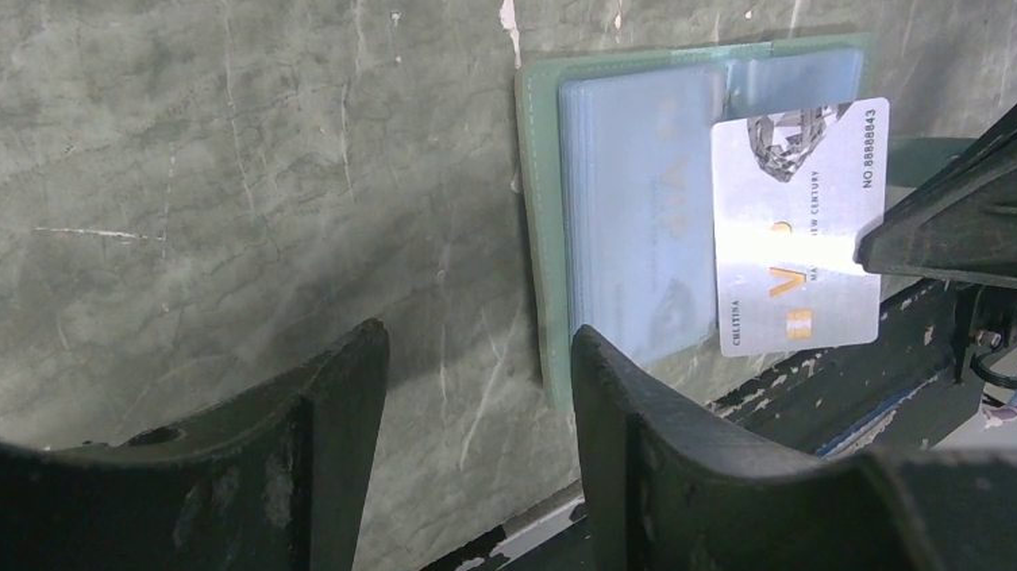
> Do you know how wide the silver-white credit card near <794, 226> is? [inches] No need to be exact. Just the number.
2
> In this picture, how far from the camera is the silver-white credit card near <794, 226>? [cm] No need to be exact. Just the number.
19
